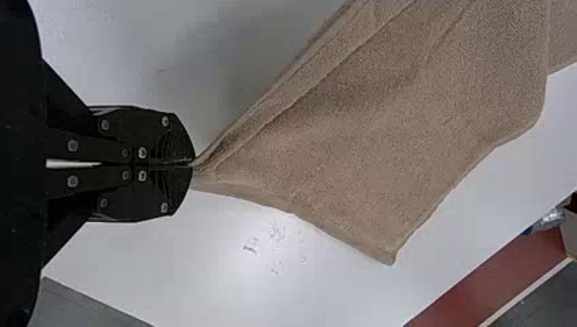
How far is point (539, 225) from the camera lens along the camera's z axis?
5.776 feet

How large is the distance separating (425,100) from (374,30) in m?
0.094

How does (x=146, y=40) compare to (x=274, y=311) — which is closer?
(x=146, y=40)

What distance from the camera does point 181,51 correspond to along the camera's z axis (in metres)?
0.220

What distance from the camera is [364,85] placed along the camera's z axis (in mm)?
268

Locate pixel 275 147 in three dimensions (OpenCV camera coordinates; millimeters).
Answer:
(-16, -13, 269)

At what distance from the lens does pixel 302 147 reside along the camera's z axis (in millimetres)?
281

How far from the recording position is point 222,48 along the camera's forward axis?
228 millimetres

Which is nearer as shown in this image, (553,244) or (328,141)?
(328,141)

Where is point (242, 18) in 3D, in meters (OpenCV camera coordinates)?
(-0.038, -0.109, 0.223)

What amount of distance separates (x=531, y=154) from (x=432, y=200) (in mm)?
159

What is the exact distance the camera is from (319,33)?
0.796 ft

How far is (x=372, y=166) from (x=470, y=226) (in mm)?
212

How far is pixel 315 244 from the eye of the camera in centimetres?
34.2

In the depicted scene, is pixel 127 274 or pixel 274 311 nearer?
pixel 127 274

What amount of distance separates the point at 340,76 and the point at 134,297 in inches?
11.72

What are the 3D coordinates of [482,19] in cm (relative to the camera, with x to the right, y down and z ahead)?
(18.1, -13.6, 27.9)

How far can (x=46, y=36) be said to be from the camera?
19.3 cm

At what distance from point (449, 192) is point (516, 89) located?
0.138 metres

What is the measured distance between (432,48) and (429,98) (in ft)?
0.163

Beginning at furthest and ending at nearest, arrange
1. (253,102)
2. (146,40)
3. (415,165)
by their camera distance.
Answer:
1. (415,165)
2. (253,102)
3. (146,40)

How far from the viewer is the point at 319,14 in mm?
238

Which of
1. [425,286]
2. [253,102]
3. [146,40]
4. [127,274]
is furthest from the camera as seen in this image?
[425,286]
